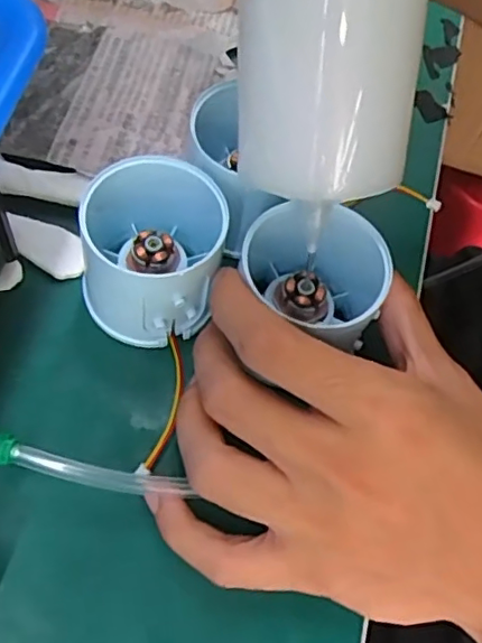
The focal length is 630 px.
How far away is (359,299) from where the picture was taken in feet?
0.825

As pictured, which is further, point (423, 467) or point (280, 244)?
point (280, 244)

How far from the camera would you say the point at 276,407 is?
196 millimetres

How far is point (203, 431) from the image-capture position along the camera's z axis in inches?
8.06

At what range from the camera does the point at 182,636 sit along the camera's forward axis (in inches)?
7.97

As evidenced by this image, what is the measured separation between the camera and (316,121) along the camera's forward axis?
18.7 cm

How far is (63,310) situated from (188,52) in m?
0.159

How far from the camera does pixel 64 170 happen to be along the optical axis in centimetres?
27.1

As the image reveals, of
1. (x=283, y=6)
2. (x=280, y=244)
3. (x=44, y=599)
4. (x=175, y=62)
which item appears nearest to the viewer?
(x=283, y=6)

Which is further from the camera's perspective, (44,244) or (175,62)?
(175,62)

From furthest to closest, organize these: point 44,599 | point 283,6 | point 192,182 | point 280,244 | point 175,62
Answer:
point 175,62, point 280,244, point 192,182, point 44,599, point 283,6

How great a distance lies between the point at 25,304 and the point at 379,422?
5.72 inches

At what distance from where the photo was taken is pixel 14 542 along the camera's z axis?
0.686 ft

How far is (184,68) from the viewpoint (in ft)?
1.037

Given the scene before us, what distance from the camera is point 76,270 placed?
25.5 cm

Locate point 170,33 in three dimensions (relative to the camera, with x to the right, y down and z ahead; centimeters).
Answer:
(-3.6, -15.0, 32.2)

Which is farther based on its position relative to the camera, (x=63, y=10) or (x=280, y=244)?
(x=63, y=10)

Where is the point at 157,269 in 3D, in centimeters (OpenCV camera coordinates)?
(-3.1, -1.9, 23.2)

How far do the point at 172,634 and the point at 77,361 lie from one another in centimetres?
10.1

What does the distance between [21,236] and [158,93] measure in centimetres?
10.5

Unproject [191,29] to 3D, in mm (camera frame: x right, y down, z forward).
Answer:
(-26, -155, 328)

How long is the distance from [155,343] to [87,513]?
6.7 cm

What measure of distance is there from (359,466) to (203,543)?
56 millimetres
